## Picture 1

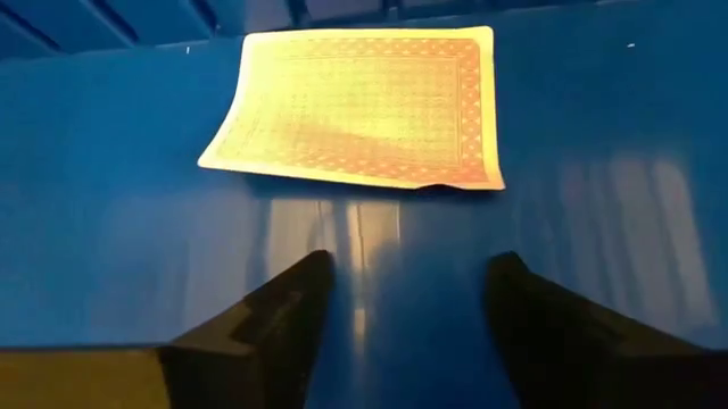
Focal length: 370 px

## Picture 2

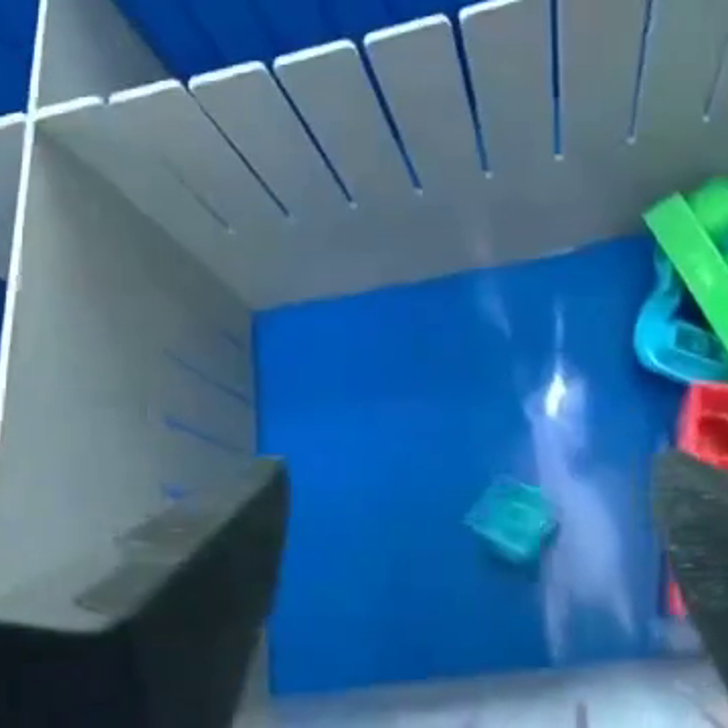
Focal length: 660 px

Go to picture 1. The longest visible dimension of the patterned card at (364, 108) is 8.8 centimeters.
